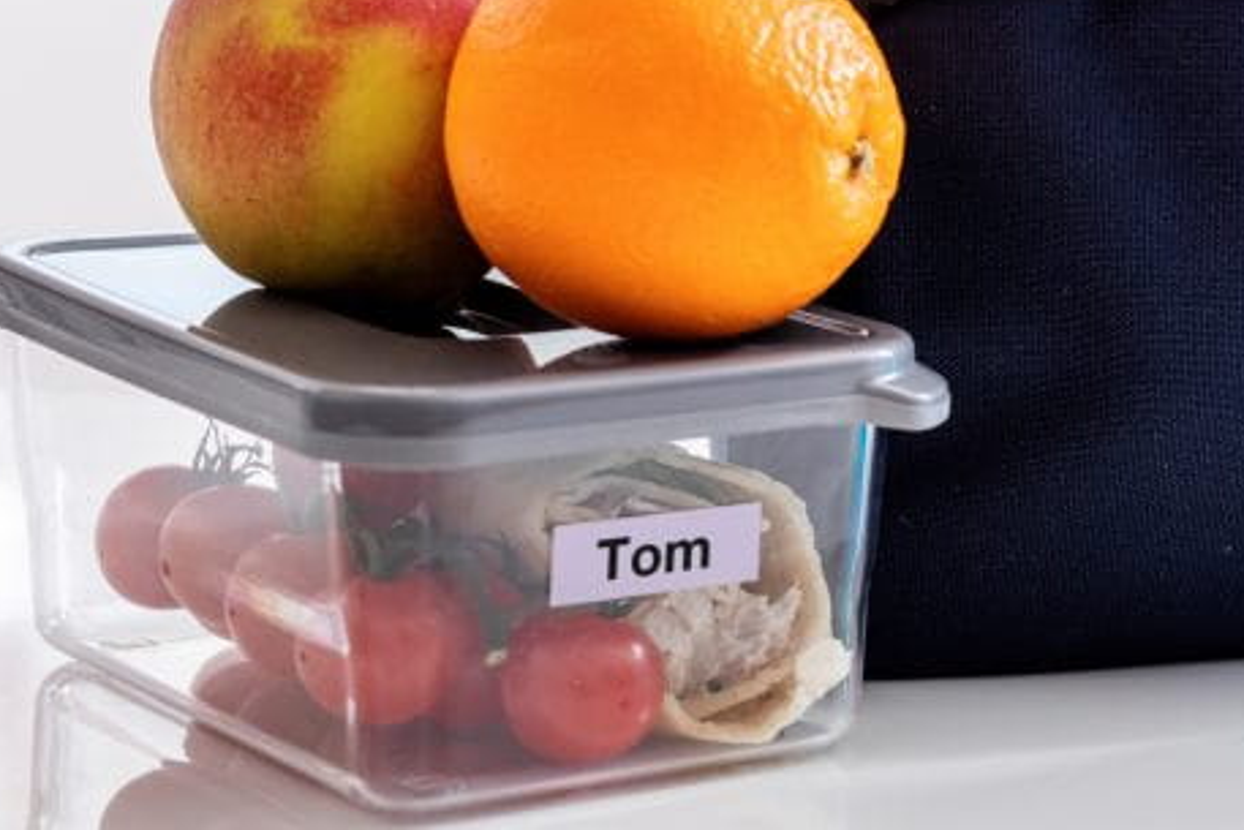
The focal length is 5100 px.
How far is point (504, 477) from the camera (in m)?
0.875
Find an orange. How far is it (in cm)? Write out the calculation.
Pixel: (668, 126)
Edge pixels: (450, 104), (896, 153)
Apparent size = √((896 - 450)² + (153 - 104)²) = 449 px
Actual size ≈ 7.8 cm
Depth = focal length × actual size / apparent size = 5100 × 7.8 / 449 = 88.6 cm
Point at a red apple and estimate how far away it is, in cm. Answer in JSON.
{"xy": [322, 107], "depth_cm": 91.3}
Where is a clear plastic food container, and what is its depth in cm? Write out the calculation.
Pixel: (447, 521)
Edge pixels: (20, 455), (858, 589)
Apparent size = √((858 - 20)² + (589 - 455)²) = 849 px
Actual size ≈ 14.8 cm
Depth = focal length × actual size / apparent size = 5100 × 14.8 / 849 = 88.9 cm
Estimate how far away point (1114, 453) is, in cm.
98.7
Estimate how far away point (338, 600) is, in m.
0.877
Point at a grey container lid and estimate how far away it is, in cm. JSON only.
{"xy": [428, 371], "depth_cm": 87.4}
